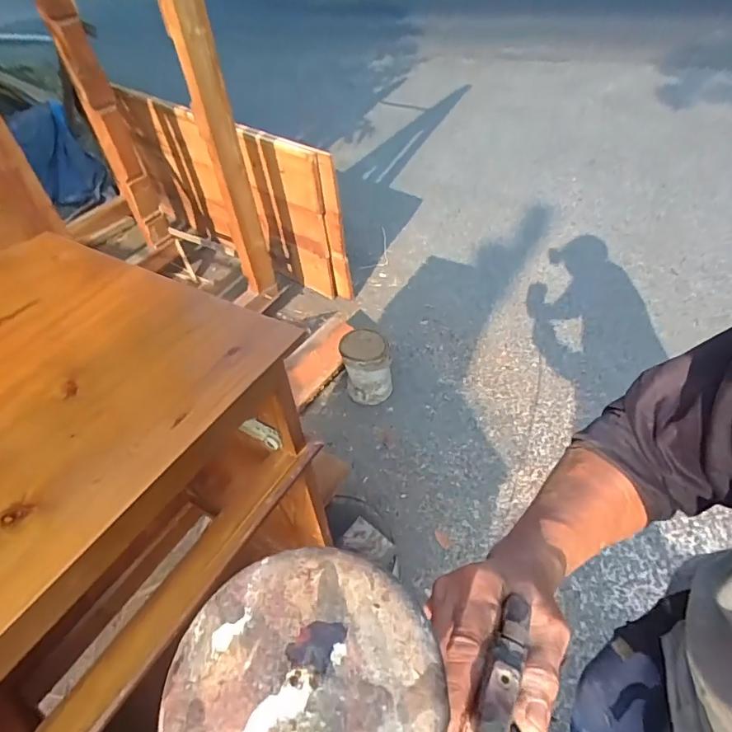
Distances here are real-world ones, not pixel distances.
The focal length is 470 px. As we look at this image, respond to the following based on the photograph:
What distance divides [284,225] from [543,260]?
1.27 metres

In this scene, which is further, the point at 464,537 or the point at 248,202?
the point at 248,202

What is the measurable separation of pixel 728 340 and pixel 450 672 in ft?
1.03

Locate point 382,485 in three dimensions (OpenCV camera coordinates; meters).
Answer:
(0.057, 0.401, 1.574)

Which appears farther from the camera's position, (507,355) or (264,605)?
(507,355)

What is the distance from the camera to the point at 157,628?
430 mm

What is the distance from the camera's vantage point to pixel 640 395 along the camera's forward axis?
393 millimetres

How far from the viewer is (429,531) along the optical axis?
147.2 centimetres

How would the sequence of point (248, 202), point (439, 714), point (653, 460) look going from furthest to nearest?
point (248, 202), point (653, 460), point (439, 714)

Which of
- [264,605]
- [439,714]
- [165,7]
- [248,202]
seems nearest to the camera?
[439,714]

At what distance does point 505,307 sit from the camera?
217.2 centimetres

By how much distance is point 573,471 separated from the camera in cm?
40.2

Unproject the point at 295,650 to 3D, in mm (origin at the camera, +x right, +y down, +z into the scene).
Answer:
(-20, 80, 132)

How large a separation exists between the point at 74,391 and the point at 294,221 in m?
1.92

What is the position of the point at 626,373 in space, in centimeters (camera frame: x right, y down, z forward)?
(102.4, 2.8, 185.2)

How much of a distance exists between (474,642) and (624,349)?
1973mm

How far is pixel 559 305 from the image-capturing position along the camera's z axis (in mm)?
2118

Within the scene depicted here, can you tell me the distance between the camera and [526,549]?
0.35m

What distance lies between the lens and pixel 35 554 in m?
0.30

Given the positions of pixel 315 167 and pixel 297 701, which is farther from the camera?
pixel 315 167

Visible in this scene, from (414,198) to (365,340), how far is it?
1.39 m

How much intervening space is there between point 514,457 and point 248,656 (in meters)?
1.59

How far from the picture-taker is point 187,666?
0.13 m
